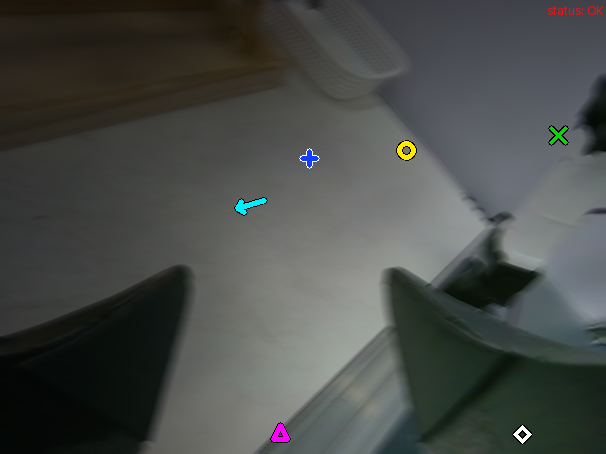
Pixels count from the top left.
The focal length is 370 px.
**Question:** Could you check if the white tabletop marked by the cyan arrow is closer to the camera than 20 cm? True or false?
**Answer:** False

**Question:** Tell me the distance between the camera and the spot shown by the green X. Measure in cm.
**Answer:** 69.9

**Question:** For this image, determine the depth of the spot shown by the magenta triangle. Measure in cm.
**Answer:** 41.4

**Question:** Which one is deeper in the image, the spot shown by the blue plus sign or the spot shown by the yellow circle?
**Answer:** spot shown by the yellow circle

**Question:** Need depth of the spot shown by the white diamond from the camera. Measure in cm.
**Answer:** 6.1

